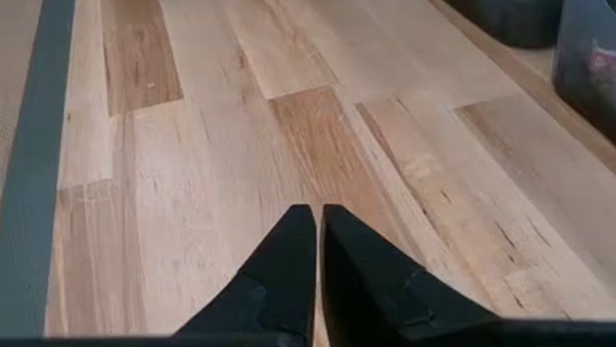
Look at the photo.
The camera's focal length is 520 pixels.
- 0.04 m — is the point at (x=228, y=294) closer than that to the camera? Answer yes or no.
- No.
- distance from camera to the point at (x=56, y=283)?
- 0.213 m.
